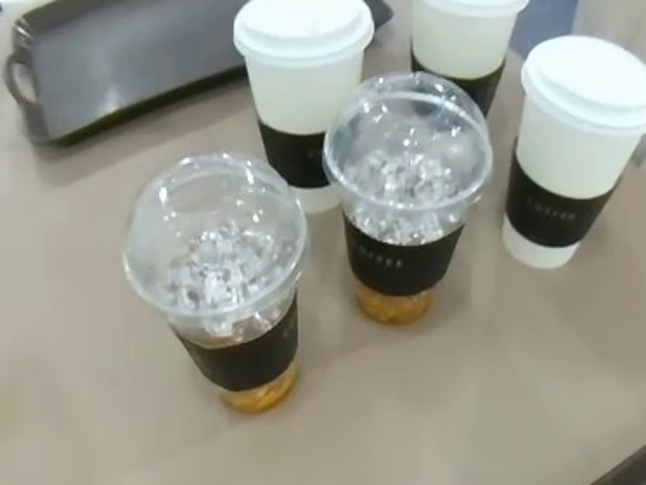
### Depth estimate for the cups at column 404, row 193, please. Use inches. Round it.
Around 12 inches.

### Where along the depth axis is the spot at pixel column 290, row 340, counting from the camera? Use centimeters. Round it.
Around 35 centimeters.

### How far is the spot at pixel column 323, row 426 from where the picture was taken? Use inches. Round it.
Around 15 inches.

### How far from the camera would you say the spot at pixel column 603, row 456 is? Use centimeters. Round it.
Around 37 centimeters.

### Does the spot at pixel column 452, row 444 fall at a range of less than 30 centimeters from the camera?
No.

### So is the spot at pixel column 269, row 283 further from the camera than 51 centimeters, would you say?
No.

